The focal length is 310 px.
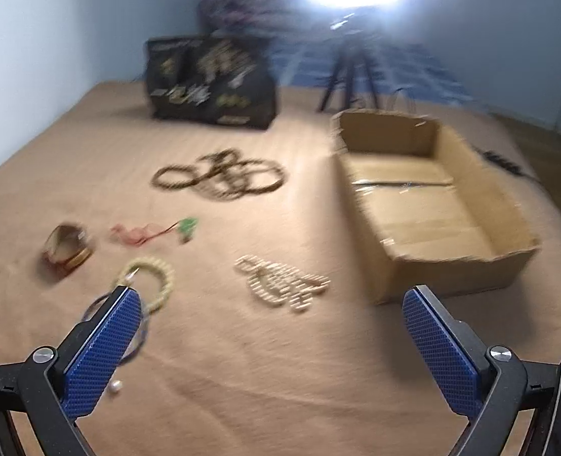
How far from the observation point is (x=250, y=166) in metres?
0.399

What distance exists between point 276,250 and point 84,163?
338 mm

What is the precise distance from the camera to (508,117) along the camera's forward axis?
147.5 centimetres

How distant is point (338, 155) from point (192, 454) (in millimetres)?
325

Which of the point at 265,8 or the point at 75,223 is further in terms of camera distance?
the point at 265,8

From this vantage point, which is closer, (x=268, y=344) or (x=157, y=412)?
(x=157, y=412)

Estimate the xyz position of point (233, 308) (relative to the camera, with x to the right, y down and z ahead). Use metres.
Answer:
(-0.039, 0.067, 0.251)

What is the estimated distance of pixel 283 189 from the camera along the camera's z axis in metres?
0.367

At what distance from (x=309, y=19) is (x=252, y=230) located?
1052 mm

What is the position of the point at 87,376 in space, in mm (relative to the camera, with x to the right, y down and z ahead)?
(-52, 43, 67)

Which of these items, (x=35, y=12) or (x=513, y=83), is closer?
(x=35, y=12)

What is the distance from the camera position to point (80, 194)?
35.2cm

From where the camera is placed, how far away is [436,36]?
1.298 meters

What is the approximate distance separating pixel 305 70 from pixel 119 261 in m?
0.731

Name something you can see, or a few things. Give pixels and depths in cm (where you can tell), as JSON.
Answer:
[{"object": "open cardboard box", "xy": [425, 205], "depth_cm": 34.2}, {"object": "cream bead necklace", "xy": [281, 283]}, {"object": "pale bead bracelet", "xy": [149, 281]}, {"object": "green charm", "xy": [187, 228], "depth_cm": 31.4}]

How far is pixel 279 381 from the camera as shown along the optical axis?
20.7cm

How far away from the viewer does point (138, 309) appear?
105 millimetres

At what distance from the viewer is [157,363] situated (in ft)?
0.693
